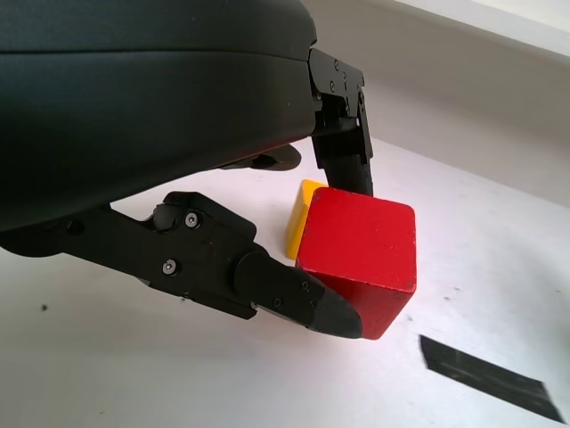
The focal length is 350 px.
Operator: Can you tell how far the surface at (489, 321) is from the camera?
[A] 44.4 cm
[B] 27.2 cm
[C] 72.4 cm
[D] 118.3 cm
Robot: B
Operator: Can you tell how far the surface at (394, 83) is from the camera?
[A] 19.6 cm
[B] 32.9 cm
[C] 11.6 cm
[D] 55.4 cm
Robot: D
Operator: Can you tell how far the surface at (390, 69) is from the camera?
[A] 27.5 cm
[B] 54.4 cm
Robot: B
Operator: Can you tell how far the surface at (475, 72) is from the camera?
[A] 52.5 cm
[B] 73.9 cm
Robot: A
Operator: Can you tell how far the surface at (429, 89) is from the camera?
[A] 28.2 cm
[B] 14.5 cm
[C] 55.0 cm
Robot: C
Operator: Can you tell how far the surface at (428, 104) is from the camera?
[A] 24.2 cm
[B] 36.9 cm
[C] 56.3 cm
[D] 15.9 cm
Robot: C
